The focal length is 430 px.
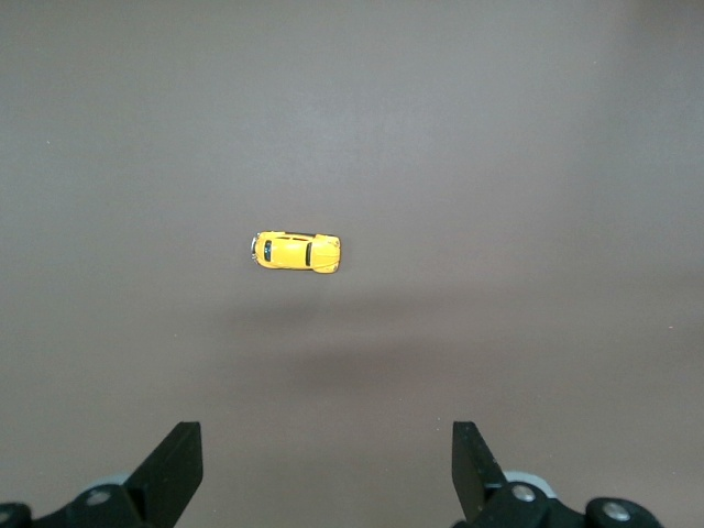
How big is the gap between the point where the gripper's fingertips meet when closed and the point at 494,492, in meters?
0.071

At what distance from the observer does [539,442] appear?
0.601m

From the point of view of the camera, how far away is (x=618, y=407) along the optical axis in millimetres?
596

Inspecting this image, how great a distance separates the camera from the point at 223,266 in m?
0.548

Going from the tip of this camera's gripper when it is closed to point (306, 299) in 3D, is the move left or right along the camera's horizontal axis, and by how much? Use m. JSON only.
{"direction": "left", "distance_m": 0.054}

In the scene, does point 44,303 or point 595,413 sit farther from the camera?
point 595,413

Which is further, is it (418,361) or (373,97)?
(418,361)

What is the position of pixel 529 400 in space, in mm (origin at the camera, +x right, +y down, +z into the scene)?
(243, 184, 591)

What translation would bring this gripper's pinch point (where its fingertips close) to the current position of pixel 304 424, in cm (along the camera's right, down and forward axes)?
(-6.0, 15.1, 42.1)

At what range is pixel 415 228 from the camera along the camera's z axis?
21.59 inches

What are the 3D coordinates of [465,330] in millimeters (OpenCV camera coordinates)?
(148, 83, 572)

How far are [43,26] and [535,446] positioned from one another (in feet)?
2.710

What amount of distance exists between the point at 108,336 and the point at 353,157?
39.6cm

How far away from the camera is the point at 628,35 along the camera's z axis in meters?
0.519

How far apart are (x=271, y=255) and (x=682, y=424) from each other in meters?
0.622

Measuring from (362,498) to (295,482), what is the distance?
0.099 meters

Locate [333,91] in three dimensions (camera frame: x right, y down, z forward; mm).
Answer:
(-26, -216, 518)

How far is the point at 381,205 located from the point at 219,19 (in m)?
0.293

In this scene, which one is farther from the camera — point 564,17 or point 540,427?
point 540,427

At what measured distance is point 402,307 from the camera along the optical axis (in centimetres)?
56.4

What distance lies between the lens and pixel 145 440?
58.2 centimetres

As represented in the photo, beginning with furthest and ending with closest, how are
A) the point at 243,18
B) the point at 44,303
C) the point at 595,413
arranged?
the point at 595,413 > the point at 44,303 > the point at 243,18

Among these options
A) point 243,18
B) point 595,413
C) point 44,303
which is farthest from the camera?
point 595,413

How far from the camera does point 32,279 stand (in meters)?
0.542

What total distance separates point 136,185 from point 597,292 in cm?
61.5

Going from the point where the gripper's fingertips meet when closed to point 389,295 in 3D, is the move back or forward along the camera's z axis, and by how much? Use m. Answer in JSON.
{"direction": "forward", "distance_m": 0.397}

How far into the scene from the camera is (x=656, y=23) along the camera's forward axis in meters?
0.518
